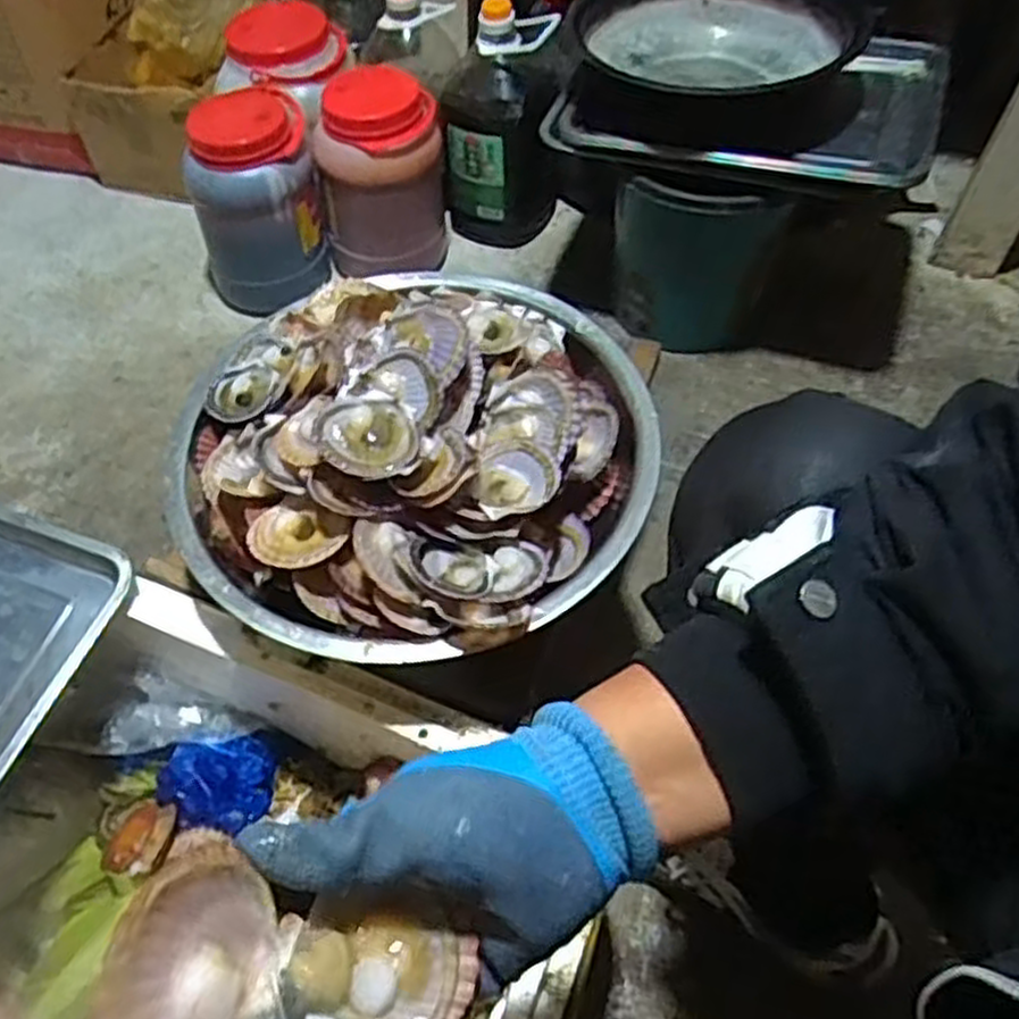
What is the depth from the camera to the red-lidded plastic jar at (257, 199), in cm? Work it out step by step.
Edges: (227, 91), (280, 310)
Real size across the view ≈ 31.6 cm
Apparent size = √((280 − 227)² + (310 − 91)²) = 225 px
Focal length ≈ 880 px
Depth = focal length × real size ÷ apparent size = 880 × 31.6 ÷ 225 = 123.6 cm
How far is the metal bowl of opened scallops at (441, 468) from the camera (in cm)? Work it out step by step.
Edges: (165, 461), (660, 461)
Real size across the view ≈ 37.6 cm
Apparent size = 660 − 165 = 495 px
Depth = focal length × real size ÷ apparent size = 880 × 37.6 ÷ 495 = 66.8 cm
